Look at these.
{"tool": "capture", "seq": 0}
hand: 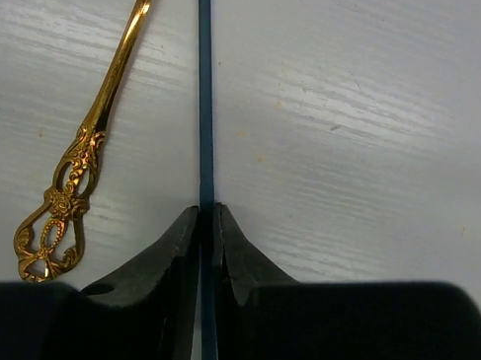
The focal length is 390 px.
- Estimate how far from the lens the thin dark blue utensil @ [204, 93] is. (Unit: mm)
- Looks like 141 mm.
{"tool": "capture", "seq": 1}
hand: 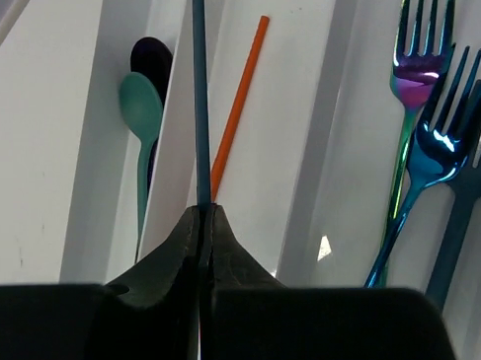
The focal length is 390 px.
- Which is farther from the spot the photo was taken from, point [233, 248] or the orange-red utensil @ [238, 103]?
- That would be the orange-red utensil @ [238, 103].
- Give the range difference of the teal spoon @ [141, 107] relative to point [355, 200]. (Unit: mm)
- 46 mm more distance.
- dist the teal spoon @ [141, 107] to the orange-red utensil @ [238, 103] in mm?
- Roughly 63 mm.
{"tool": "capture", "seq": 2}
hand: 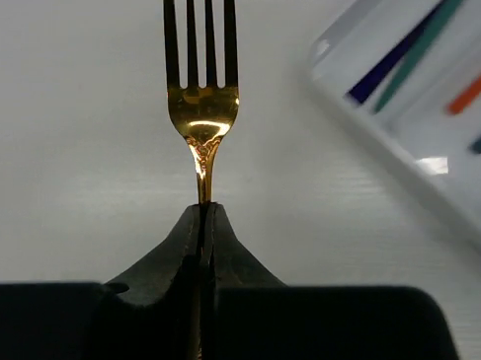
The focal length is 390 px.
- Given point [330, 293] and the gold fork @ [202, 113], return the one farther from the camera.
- the gold fork @ [202, 113]
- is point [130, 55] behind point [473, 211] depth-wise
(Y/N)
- Y
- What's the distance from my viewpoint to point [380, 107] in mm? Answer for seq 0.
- Depth: 149 mm.
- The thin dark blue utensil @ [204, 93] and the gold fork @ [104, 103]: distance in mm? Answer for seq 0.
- They're about 36 mm apart.
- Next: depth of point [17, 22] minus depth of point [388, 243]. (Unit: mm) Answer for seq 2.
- Depth difference is 42 mm.
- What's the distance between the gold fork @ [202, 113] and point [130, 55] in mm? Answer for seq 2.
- Estimated: 149 mm.
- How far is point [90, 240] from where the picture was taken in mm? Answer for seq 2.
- Roughly 253 mm from the viewpoint.
